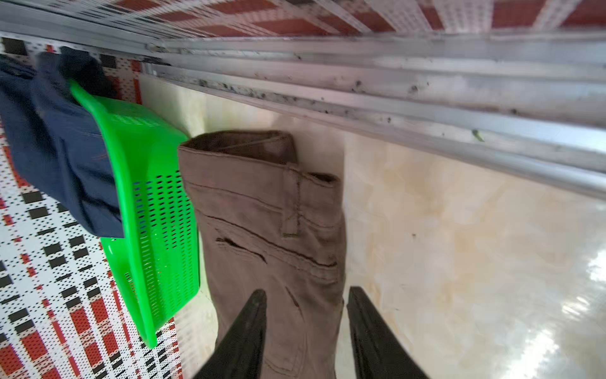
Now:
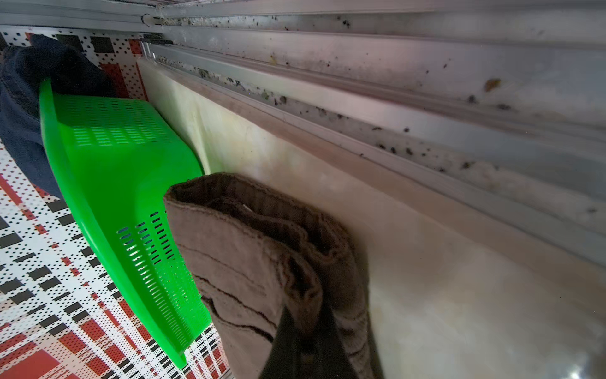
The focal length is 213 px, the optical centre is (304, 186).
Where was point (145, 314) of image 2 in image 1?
[137, 267]
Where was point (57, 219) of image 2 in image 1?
[28, 211]
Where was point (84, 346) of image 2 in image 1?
[19, 369]
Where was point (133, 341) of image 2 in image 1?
[78, 367]
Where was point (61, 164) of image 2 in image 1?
[106, 125]
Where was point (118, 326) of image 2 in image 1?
[64, 345]
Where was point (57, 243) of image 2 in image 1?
[19, 239]
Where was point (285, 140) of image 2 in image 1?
[267, 108]
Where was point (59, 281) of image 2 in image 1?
[10, 283]
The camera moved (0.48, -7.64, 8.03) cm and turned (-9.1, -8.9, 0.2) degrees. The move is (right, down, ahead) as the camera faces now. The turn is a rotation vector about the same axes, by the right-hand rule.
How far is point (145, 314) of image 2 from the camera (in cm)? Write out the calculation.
In image 1: (137, 267)
Lens distortion: small, but non-square pixels can throw off triangulation
Depth by eye ≈ 22.3 cm
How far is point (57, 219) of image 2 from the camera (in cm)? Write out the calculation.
In image 1: (28, 211)
Lens distortion: small
Corrected for the turn = (28, 211) rotated by (9.1, 8.9, -0.2) degrees = (103, 176)
Parallax in x = 103 − 57 = 46 px
Pixels from centre = 103 − 304 = -201 px
Depth = (focal length × move right − pixels from centre × move ahead) ÷ parallax = (213 × 0.48 − (-201) × 8.03) ÷ 46 = (102.24 − (-1614.03)) ÷ 46 = 1716.27 ÷ 46 = 37.3 cm
